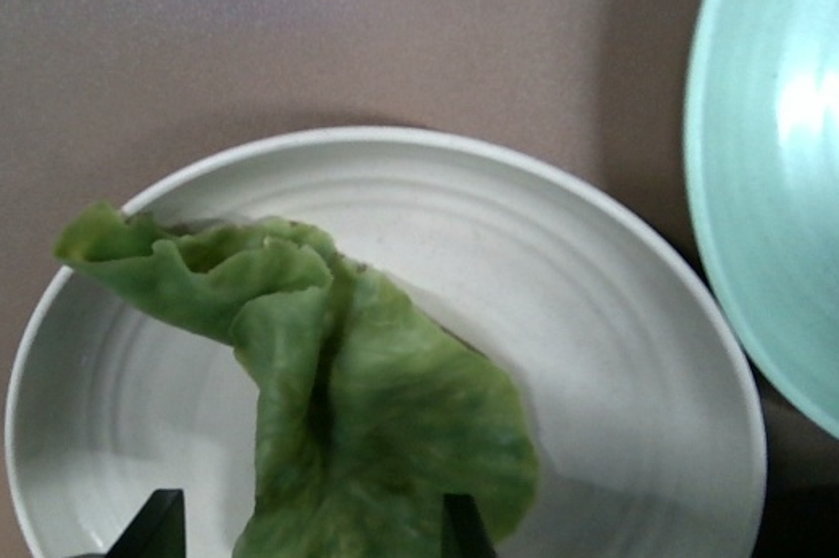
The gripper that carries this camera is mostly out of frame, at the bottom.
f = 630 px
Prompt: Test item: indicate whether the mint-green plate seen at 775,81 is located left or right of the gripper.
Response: right

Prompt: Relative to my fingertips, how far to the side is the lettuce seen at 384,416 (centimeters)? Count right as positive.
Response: 1.9

